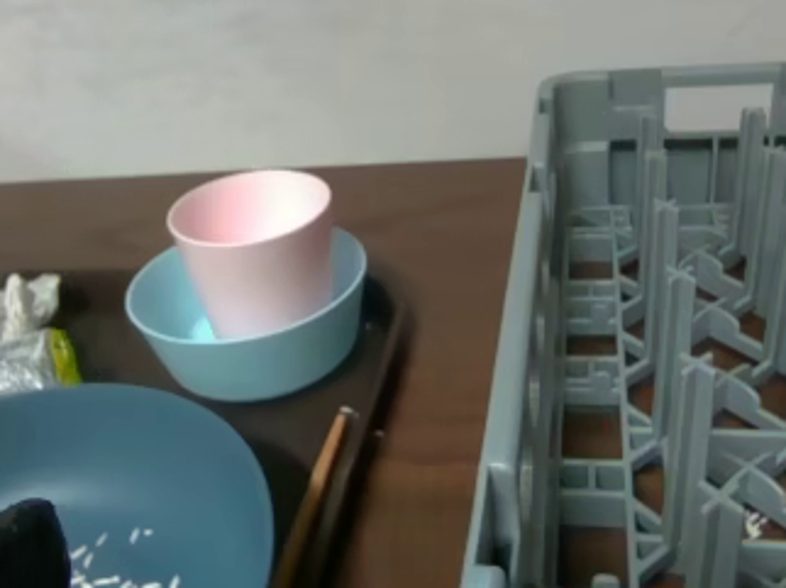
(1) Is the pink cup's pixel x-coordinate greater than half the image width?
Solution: No
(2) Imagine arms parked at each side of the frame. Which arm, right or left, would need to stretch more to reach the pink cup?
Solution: Right
